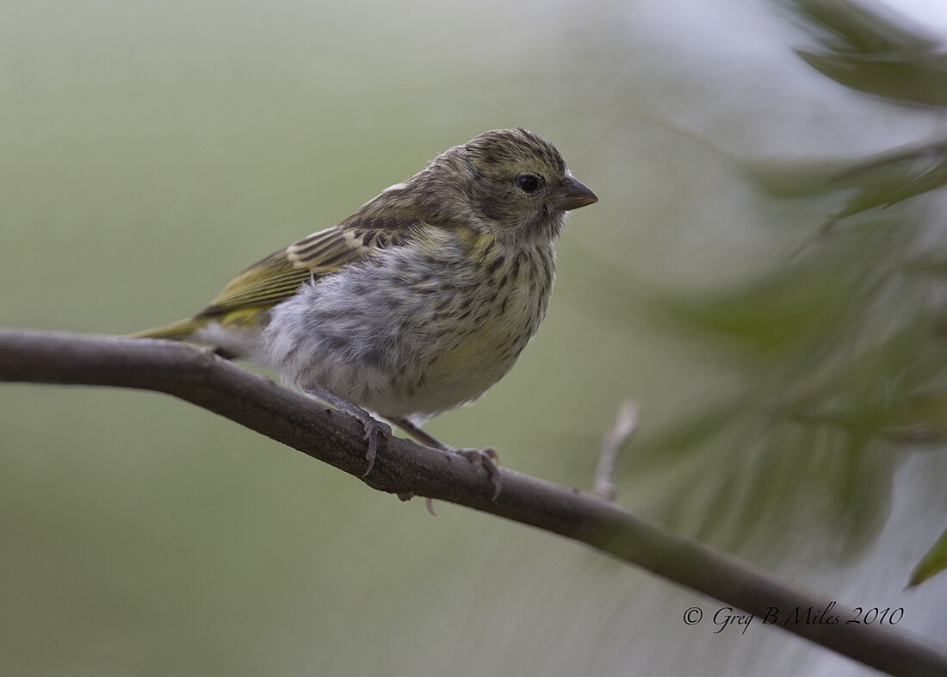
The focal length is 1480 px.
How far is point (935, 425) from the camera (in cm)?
19.5
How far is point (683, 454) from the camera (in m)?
0.202
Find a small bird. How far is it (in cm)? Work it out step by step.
Location: (407, 291)
Edge pixels: (139, 336), (589, 192)
Span in the image = √((589 − 139)² + (336 − 192)²) = 472 px
True span ≈ 11.4 cm
Depth = focal length × true span ÷ span in the image = 1480 × 11.4 ÷ 472 = 35.7 cm
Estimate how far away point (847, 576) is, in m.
0.208
